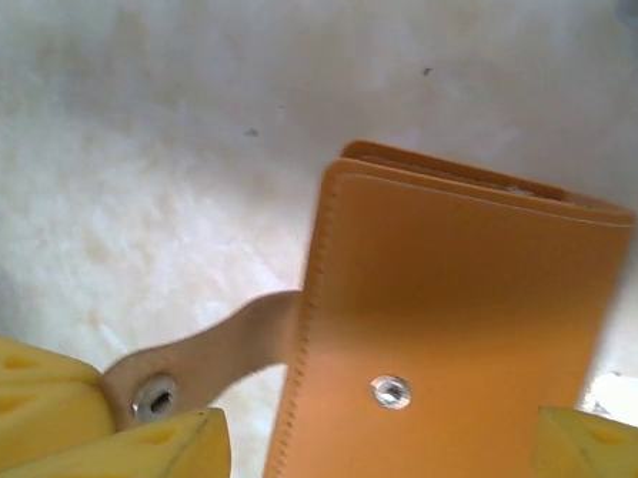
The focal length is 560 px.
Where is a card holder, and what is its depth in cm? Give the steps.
Location: (457, 373)
Edge pixels: (292, 332), (577, 400)
Apparent span = sqrt((577 - 292)**2 + (400 - 332)**2) = 293 px
Real span ~ 7.3 cm
Depth = focal length * real span / apparent span = 560 * 7.3 / 293 = 14.0 cm
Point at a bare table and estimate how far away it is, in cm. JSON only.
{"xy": [136, 89], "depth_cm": 25.4}
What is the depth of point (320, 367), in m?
0.13
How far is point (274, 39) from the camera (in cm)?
20.3
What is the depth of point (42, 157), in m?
0.31
